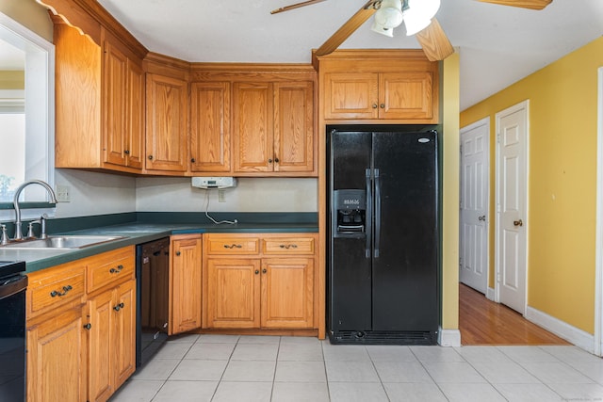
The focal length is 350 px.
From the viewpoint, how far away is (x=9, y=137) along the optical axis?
231 centimetres

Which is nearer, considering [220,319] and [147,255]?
[147,255]

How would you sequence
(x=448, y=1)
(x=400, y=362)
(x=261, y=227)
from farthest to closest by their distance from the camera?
(x=261, y=227) → (x=400, y=362) → (x=448, y=1)

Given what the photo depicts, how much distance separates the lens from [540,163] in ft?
10.3

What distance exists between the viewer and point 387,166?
267cm

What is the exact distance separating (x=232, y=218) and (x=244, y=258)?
64 cm

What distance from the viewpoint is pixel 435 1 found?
1.45 m

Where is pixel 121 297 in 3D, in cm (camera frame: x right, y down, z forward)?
(-101, 54, 194)

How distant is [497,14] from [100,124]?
2637 mm

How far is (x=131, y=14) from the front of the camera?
7.31 ft

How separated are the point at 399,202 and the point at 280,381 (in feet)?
4.98

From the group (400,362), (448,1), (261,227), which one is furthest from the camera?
(261,227)

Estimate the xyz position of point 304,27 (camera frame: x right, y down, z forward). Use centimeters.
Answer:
(2, -119, 237)

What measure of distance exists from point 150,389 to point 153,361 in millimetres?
374

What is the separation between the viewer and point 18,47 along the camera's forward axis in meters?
2.12

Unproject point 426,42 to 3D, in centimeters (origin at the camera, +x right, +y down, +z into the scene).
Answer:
(65, -83, 181)

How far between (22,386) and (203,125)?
2269mm

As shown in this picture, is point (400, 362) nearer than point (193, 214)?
Yes

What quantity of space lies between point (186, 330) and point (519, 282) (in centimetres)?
314

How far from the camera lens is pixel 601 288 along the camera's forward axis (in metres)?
2.52

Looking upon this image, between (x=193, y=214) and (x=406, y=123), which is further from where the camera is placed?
(x=193, y=214)

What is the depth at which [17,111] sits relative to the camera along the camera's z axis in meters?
2.38

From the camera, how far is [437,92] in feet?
9.14
